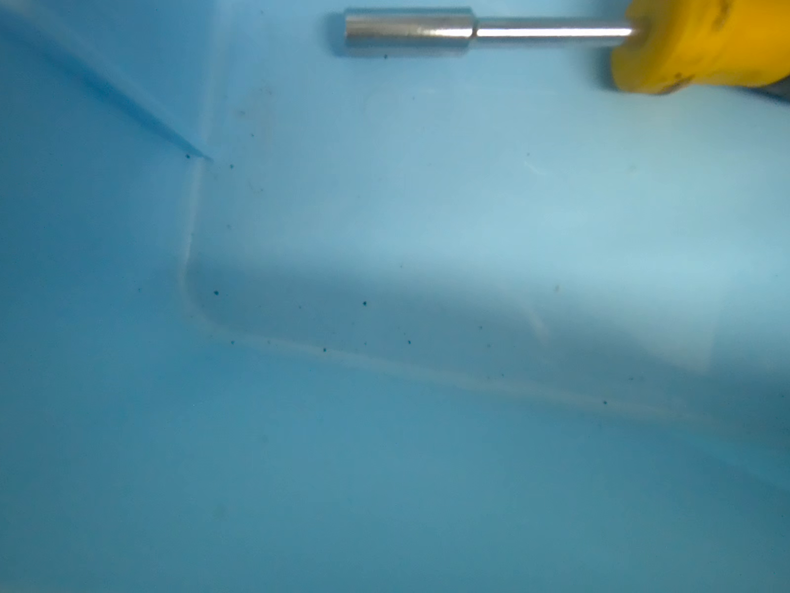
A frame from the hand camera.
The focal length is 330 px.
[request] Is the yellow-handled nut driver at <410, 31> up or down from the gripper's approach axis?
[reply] up
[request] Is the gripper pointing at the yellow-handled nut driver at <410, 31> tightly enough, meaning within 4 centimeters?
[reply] no
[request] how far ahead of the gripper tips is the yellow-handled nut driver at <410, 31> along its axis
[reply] approx. 3.3 centimeters
